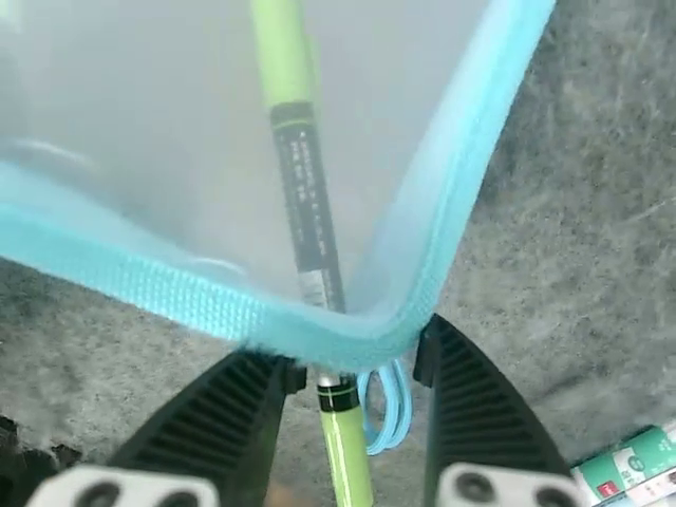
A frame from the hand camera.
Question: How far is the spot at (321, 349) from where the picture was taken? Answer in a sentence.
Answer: It's about 4.7 inches away.

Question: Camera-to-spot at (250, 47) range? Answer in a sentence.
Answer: Its depth is about 6.9 inches.

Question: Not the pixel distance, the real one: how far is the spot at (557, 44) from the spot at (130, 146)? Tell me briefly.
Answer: Somewhere around 6.5 inches.

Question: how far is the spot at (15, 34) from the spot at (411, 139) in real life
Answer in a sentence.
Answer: They're about 6.0 inches apart.

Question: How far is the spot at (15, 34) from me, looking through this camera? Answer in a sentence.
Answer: It's about 6.7 inches away.

